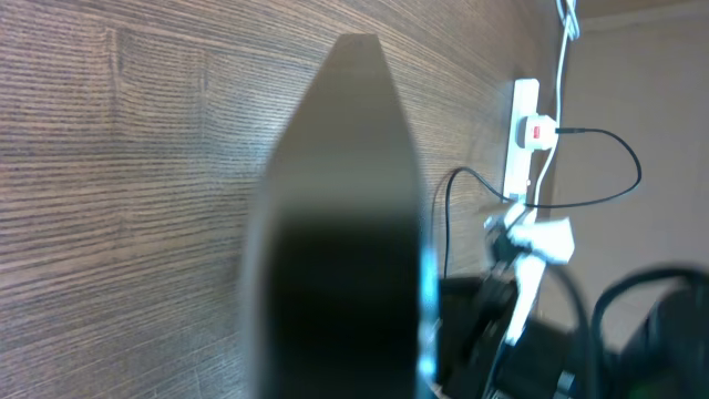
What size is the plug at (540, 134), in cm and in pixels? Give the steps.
Real size ≈ 4.7 cm
Edges: (540, 115), (540, 149)
Size in the image = 149 − 115 = 34 px
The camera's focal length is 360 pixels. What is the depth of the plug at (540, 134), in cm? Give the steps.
Depth = focal length × real size / size in the image = 360 × 4.7 / 34 = 49.8 cm
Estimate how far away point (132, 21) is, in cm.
14.2
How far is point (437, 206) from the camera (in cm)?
37.7
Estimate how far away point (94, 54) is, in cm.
13.4
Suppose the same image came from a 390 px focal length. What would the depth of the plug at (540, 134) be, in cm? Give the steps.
Depth = focal length × real size / size in the image = 390 × 4.7 / 34 = 53.9 cm
